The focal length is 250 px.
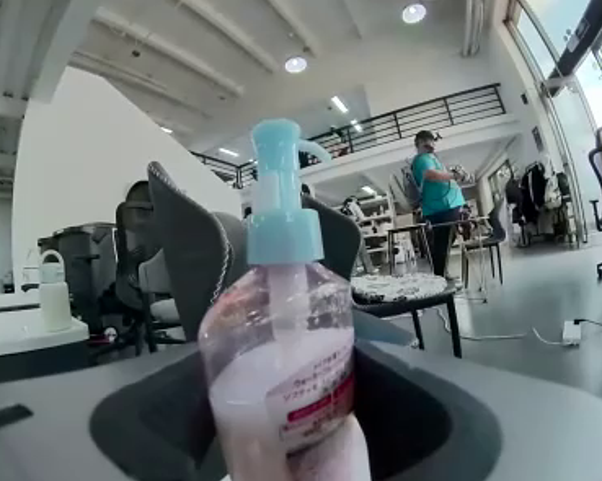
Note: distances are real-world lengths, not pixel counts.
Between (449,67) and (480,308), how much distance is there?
5.789 m

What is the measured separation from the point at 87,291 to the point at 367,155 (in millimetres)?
5652

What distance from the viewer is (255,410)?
0.068 m

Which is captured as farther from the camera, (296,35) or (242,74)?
(242,74)

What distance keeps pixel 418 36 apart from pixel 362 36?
141.1 cm

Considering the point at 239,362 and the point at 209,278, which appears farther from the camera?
the point at 209,278

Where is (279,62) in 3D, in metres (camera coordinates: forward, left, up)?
(5.962, 0.565, 5.016)

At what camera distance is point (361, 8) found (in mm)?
4217

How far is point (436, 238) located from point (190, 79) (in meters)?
7.208

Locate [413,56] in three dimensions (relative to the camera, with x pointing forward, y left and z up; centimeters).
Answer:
(480.6, -279.3, 442.6)

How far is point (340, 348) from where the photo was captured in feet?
0.261

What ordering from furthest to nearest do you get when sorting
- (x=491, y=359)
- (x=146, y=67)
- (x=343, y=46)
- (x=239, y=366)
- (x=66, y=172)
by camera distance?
(x=343, y=46), (x=146, y=67), (x=66, y=172), (x=491, y=359), (x=239, y=366)

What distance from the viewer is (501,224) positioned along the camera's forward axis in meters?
1.945

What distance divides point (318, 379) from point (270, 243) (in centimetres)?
4.7

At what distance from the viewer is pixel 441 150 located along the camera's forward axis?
479.0cm

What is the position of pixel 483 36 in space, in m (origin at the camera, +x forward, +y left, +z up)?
(3.654, -4.060, 4.345)

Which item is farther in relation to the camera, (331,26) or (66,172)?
(331,26)

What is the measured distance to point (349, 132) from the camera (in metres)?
6.005

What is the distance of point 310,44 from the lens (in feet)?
17.156

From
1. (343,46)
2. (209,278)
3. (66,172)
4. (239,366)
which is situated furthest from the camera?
(343,46)

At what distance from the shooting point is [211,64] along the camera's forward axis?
5.505 meters

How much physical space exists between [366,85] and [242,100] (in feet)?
12.690

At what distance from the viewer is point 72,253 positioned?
165.8cm
